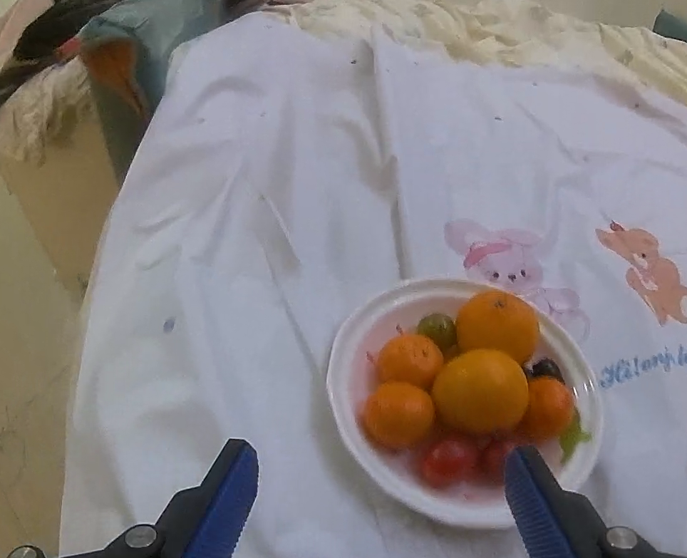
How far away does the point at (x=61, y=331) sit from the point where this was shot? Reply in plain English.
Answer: About 36.2 inches from the camera.
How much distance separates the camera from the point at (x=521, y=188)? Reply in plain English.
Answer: Close to 18.0 inches.
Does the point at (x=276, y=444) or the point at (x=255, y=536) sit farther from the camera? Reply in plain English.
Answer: The point at (x=276, y=444) sits farther back.
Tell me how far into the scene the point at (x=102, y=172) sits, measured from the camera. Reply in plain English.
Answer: Close to 27.0 inches.
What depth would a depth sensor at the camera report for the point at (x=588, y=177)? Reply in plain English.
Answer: 18.9 inches from the camera.
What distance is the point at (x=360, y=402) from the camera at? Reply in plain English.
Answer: The depth is 11.0 inches.
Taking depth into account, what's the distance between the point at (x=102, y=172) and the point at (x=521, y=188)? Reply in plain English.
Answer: Somewhere around 26.4 inches.
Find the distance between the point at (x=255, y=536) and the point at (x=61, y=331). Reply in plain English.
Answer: It's about 37.9 inches.
